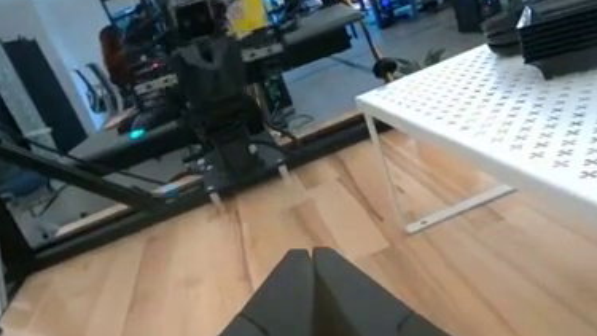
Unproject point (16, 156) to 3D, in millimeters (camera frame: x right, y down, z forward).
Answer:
(-395, -16, 699)

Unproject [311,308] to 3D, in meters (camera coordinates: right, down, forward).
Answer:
(0.002, 0.021, 0.077)

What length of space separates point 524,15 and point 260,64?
13.64 inches

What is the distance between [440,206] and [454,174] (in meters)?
0.067

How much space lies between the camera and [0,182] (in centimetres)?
72.6

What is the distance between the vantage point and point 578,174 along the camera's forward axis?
216mm

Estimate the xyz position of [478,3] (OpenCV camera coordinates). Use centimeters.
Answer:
(163.6, -149.7, 488.9)

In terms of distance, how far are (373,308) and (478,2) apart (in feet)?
17.389

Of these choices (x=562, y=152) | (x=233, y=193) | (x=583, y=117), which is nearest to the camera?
(x=562, y=152)

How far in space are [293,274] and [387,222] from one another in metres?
0.446

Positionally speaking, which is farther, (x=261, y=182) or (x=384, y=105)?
(x=261, y=182)

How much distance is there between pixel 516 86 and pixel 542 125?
0.076 metres

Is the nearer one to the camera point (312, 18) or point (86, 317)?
point (86, 317)

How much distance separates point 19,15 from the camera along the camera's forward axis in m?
4.756

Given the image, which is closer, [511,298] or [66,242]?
[511,298]

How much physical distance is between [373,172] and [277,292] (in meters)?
0.578

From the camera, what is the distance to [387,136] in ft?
2.485

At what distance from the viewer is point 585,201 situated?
0.201m

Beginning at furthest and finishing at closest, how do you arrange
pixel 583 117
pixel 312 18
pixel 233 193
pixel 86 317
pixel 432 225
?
pixel 312 18 > pixel 233 193 > pixel 86 317 > pixel 432 225 > pixel 583 117

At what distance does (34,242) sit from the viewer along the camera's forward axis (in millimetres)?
763

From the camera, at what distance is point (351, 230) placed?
0.536m

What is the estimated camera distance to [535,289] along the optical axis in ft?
1.217

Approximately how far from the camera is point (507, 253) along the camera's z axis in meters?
0.417
